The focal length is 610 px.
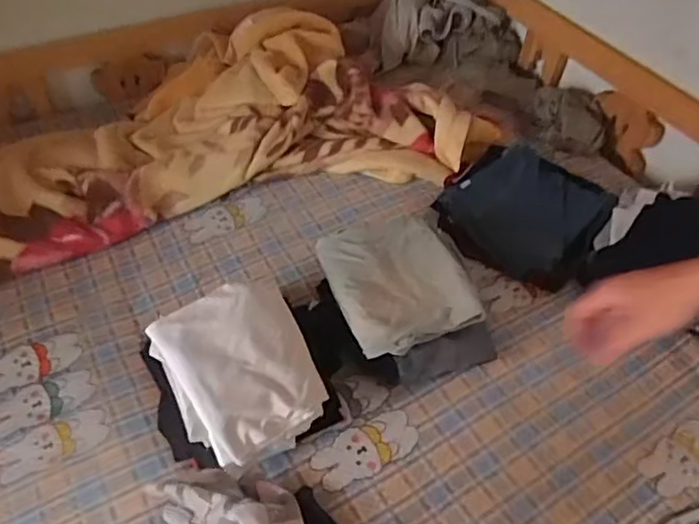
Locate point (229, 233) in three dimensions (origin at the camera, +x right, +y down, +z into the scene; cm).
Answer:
(-26.9, -6.5, 136.6)

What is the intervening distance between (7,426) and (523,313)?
999mm

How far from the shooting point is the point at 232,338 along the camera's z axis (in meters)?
1.02

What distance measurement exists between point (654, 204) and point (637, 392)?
400 mm

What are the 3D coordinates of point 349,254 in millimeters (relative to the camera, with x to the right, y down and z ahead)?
(-2, -15, 1190)

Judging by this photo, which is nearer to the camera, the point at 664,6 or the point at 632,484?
the point at 632,484

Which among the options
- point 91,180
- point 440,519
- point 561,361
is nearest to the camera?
point 440,519

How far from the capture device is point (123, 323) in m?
1.21

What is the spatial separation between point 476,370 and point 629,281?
2.046 ft

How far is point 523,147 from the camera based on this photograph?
60.02 inches

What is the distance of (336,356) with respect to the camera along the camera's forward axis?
1.15m

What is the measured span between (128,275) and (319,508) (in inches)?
24.97

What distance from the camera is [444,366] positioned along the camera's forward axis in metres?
1.13

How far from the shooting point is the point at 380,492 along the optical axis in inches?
39.62

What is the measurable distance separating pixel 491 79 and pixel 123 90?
994 millimetres

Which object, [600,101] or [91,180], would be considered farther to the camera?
[600,101]

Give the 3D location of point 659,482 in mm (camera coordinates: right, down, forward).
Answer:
(514, 366, 1048)

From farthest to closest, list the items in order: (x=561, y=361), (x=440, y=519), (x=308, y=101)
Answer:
(x=308, y=101) → (x=561, y=361) → (x=440, y=519)

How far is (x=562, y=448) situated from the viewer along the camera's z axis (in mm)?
1086

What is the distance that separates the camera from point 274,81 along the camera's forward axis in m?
1.48

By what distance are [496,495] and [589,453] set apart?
0.19 m

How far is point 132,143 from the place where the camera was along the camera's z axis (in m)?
1.43

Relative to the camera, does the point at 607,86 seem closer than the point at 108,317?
No
